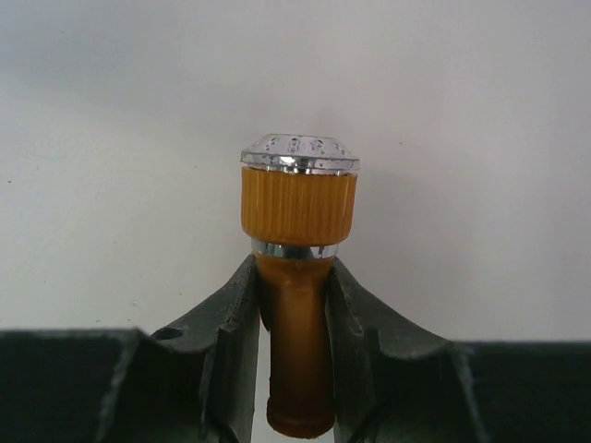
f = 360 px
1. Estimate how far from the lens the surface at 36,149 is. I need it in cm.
approx. 21.6 cm
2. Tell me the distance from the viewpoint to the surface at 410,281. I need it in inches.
approx. 8.1 in
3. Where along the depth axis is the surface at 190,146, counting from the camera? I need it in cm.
approx. 22.6 cm
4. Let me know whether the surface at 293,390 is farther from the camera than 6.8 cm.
yes
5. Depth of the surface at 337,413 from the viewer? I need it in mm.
approx. 97 mm
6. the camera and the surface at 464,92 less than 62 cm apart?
yes
